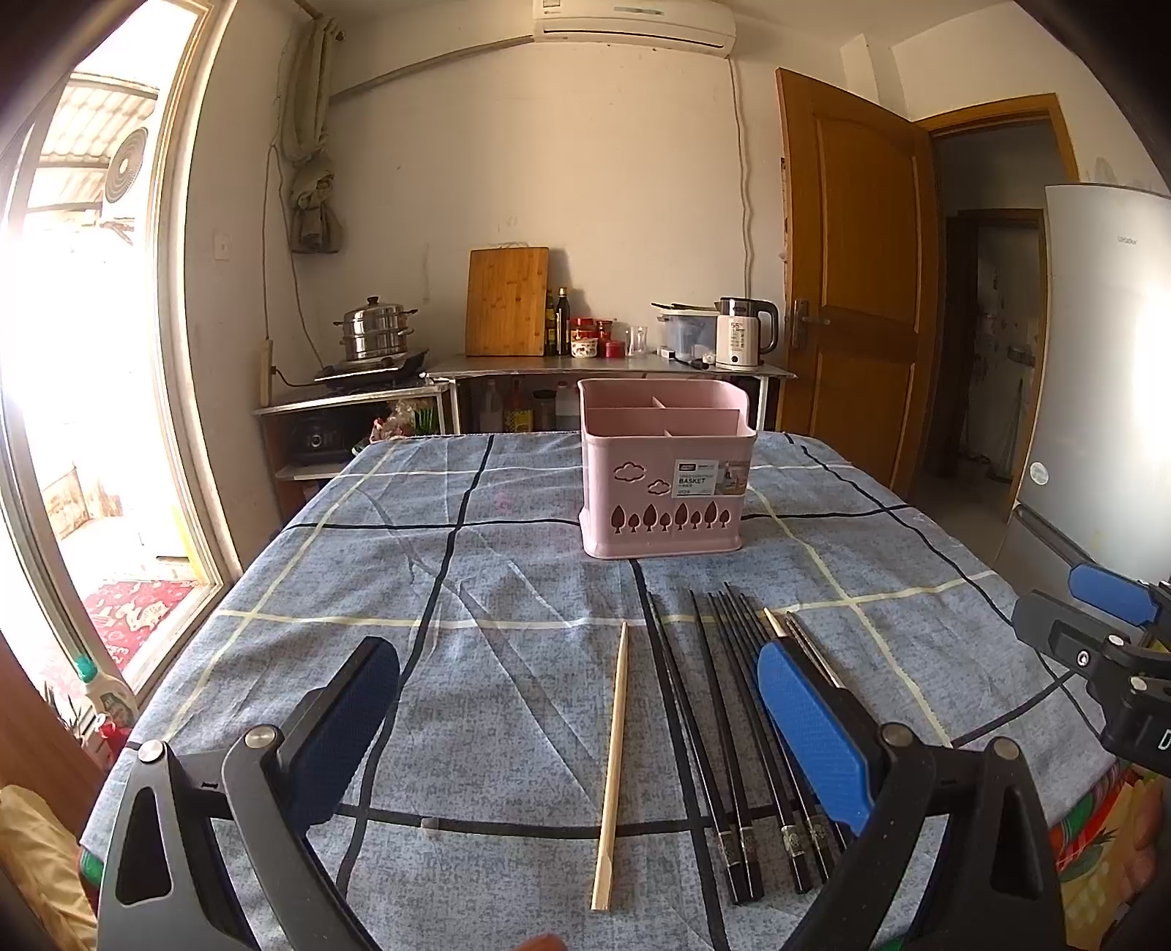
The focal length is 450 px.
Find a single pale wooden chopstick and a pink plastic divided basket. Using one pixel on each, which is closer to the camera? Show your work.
Single pale wooden chopstick: pixel (612, 761), depth ≈ 20.5 cm
Pink plastic divided basket: pixel (666, 476), depth ≈ 36.6 cm
Compare the depths: 20.5 < 36.6
Closer to the camera: single pale wooden chopstick
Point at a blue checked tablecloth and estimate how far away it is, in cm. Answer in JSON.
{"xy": [439, 571], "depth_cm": 36.5}
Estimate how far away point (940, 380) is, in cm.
219.8
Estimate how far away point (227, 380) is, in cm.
106.6
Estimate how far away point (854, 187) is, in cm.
109.7
